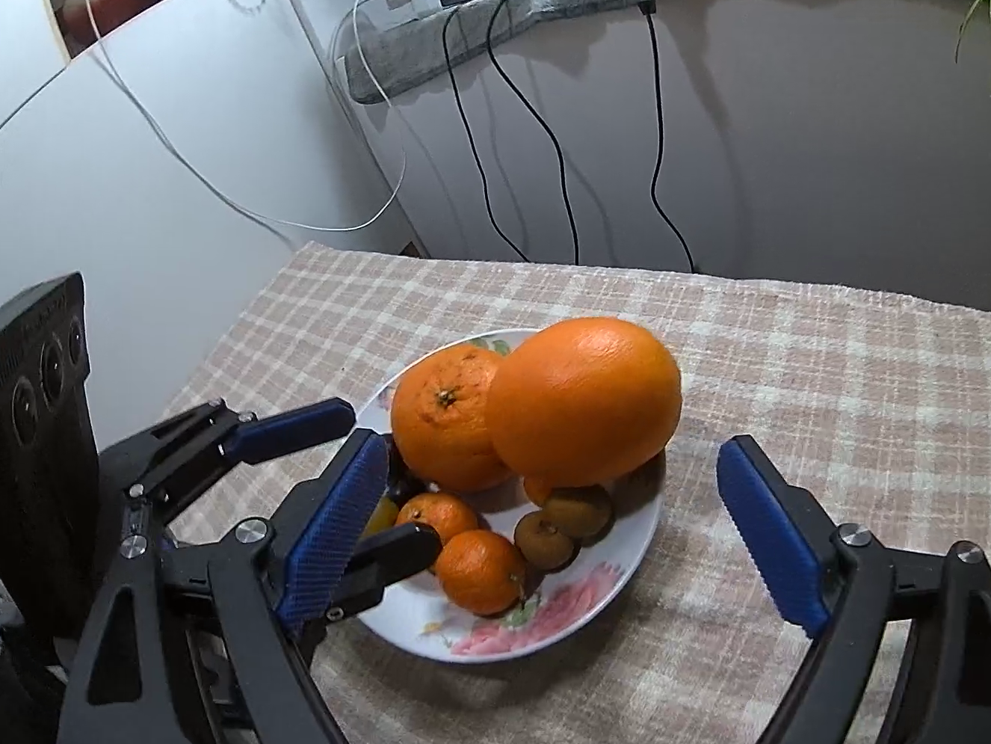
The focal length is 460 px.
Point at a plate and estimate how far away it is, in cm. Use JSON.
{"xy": [414, 618], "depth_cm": 16.1}
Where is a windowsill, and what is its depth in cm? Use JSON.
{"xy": [405, 58], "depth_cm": 45.7}
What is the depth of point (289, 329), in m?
0.408
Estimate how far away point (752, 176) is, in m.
0.397
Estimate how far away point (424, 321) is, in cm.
34.8
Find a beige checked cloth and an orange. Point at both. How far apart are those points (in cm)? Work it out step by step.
Beige checked cloth: pixel (937, 426), depth ≈ 16.5 cm
Orange: pixel (584, 402), depth ≈ 15.2 cm
Gap in the image plane ≈ 18.6 cm
Depth gap = 16.5 − 15.2 = 1.3 cm
Straight-line distance = √(gap in the image plane² + depth gap²) = √(18.6² + 1.3²) = 18.6 cm
